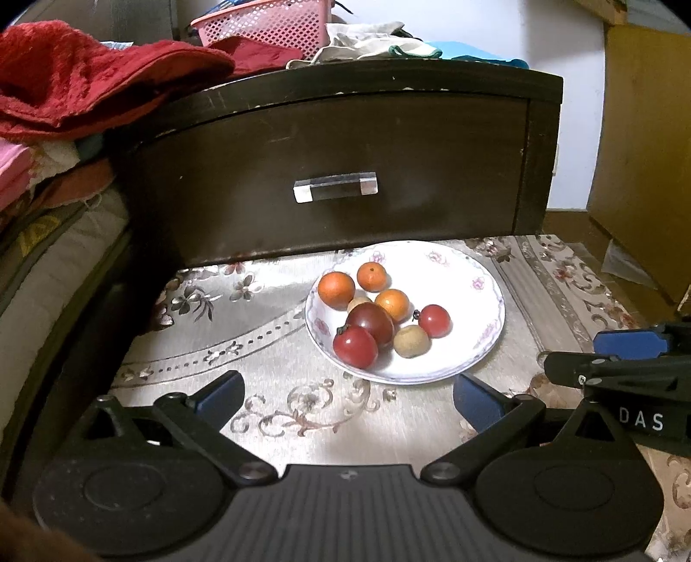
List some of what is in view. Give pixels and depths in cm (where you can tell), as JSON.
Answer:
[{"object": "clear handle", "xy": [335, 186]}, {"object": "white flowered plate", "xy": [479, 276], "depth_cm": 29.4}, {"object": "pink basket", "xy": [267, 26]}, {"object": "dark plum-coloured tomato", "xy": [370, 321], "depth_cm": 25.2}, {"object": "tan round fruit", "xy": [412, 341], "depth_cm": 25.2}]

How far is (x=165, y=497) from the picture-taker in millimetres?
45

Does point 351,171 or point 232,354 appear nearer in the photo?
point 232,354

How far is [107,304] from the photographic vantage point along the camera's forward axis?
30.4 cm

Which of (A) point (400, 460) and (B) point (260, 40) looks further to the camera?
(B) point (260, 40)

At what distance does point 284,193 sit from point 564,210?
2.653 ft

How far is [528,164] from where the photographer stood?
12.18 inches

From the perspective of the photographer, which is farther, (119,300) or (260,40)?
(260,40)

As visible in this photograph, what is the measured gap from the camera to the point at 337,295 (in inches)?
11.41

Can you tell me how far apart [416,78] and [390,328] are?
0.241 meters

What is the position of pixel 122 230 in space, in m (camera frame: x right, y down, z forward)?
(-0.299, -0.092, 0.345)

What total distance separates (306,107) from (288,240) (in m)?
0.161

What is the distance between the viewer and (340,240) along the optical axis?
15.14 inches

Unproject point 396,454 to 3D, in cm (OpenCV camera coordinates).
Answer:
(3.5, 11.0, 21.0)

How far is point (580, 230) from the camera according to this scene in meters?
0.768

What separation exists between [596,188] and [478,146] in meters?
0.688

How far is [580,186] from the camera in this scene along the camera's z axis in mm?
698

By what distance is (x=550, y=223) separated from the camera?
766 mm
